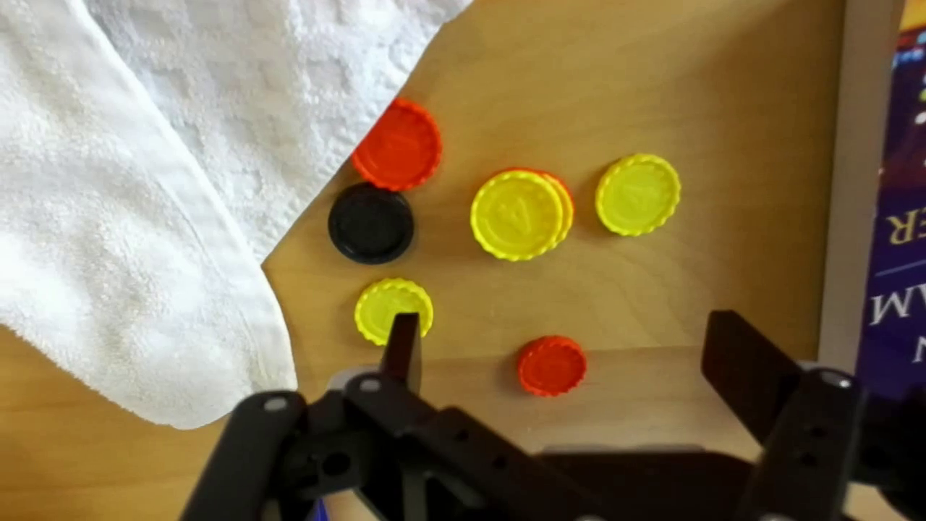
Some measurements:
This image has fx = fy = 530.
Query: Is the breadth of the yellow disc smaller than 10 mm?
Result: No.
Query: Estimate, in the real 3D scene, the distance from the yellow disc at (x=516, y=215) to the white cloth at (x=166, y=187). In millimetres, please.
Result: Around 117 mm.
